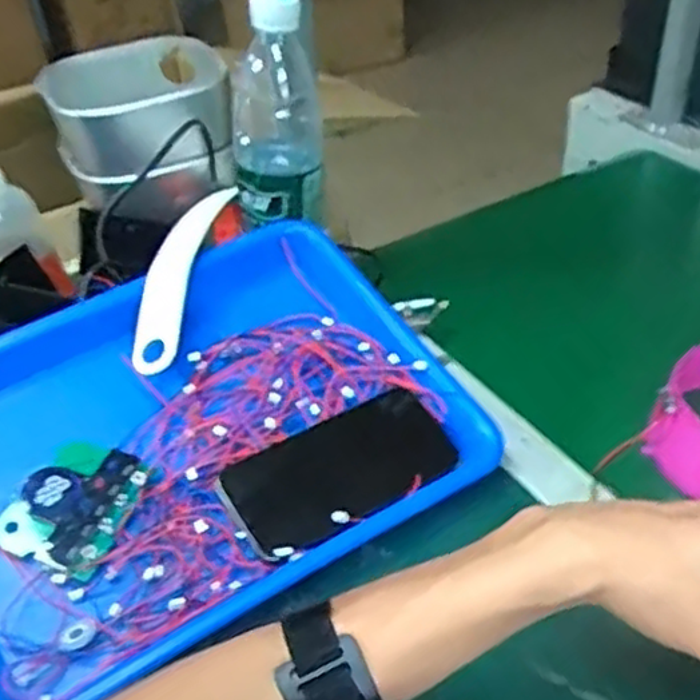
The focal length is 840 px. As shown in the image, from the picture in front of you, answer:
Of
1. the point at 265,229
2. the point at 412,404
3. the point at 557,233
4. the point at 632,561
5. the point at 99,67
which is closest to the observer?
the point at 632,561

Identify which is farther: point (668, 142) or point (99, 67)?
point (668, 142)

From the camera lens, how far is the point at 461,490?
0.499 meters

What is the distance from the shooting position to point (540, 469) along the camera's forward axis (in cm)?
51.6

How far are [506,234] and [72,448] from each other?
537mm

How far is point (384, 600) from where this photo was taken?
0.340 meters

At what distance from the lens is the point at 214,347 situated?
1.898ft

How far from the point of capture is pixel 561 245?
933 mm

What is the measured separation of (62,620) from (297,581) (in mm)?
131

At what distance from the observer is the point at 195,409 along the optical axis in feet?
1.796

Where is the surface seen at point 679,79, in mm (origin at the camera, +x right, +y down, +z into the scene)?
(345, -279, 898)

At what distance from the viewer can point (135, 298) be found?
57.0 cm

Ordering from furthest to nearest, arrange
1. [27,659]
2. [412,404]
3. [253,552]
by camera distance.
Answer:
[412,404] → [253,552] → [27,659]

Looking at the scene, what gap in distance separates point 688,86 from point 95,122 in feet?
1.986

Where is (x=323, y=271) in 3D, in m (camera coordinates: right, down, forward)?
(-0.018, -0.055, 0.626)

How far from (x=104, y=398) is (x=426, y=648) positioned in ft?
1.070

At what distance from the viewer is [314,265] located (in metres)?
0.625

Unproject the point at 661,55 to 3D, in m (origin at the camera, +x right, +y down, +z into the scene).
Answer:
(0.322, -0.299, 0.887)

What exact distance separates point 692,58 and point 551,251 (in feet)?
0.772

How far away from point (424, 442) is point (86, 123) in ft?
1.168

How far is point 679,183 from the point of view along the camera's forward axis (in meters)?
0.925

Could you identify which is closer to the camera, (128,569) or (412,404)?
(128,569)

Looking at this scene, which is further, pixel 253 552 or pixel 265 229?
pixel 265 229
